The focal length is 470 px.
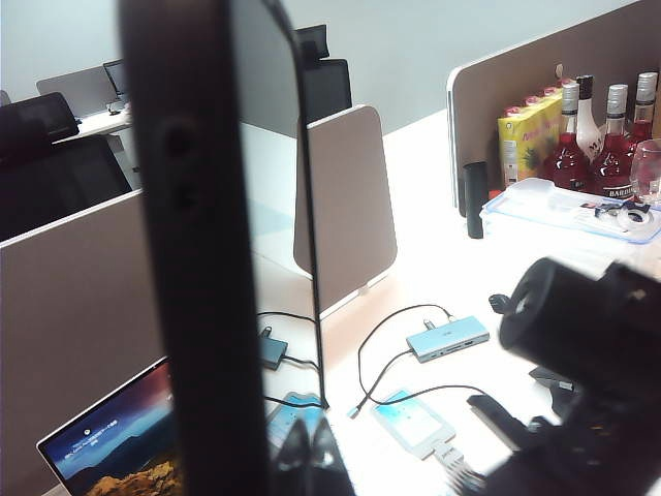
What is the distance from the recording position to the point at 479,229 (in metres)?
1.02

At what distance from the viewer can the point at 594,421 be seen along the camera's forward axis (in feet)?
0.90

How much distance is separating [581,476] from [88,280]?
0.54m

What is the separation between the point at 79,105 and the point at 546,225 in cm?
353.7

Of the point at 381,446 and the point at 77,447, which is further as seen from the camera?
the point at 381,446

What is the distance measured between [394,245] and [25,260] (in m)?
0.61

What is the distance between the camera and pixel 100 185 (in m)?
1.98

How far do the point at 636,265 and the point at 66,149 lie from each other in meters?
1.96

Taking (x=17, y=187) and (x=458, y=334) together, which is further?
(x=17, y=187)

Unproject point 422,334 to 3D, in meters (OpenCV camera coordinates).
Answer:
(0.136, 0.139, 0.762)

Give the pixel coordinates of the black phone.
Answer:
[213, 238]

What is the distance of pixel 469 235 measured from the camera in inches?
41.03

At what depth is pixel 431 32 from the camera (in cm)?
259.8

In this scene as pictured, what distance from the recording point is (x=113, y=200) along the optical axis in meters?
0.58

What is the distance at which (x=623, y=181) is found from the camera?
2.920 feet

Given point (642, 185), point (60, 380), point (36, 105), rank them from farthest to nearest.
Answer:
point (36, 105), point (642, 185), point (60, 380)

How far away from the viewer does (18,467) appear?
0.58m

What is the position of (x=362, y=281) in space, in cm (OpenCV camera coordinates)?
(4.3, 6.2, 89.9)
